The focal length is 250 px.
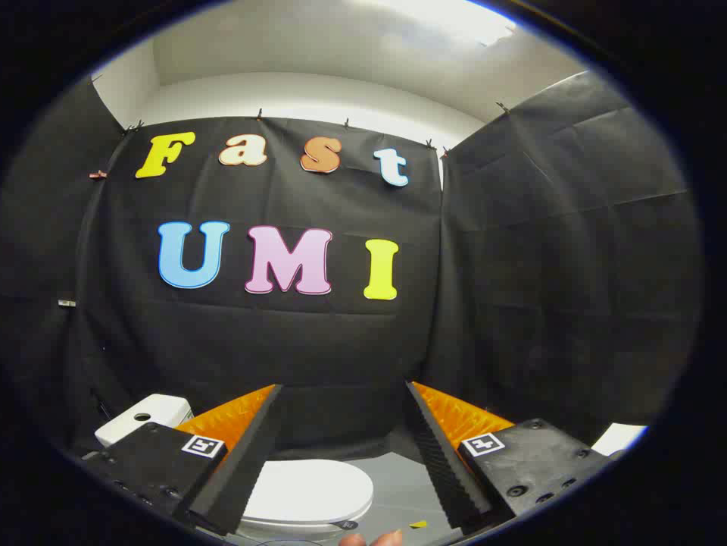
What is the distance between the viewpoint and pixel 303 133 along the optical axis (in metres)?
1.139

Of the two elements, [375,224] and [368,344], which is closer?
[368,344]

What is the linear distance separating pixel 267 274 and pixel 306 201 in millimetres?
426

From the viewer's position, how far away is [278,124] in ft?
3.580

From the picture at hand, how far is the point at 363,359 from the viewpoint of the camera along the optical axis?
104.4 cm

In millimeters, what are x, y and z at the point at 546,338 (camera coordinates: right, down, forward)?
(645, 250, 665)

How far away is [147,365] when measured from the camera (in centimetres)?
65.1

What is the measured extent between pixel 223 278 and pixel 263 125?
3.241 ft

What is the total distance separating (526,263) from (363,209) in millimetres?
791

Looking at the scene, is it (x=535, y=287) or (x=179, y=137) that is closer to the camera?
(x=535, y=287)

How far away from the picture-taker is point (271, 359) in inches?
34.66

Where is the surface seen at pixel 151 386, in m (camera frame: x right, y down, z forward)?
(-0.883, 0.536, 0.636)

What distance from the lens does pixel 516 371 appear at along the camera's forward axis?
74.5cm

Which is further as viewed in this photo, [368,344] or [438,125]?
[438,125]

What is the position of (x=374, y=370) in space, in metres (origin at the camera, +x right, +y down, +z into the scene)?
(0.056, 0.511, 1.059)

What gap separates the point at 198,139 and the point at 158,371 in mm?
1310

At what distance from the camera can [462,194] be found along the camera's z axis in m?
1.264

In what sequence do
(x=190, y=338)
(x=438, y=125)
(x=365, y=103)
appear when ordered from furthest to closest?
(x=438, y=125) → (x=365, y=103) → (x=190, y=338)

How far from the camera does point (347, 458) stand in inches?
36.80

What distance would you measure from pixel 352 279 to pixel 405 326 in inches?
14.66

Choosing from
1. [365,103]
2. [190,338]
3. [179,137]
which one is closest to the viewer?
[190,338]

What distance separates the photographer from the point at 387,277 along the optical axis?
116.0 centimetres

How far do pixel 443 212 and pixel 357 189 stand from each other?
541 millimetres
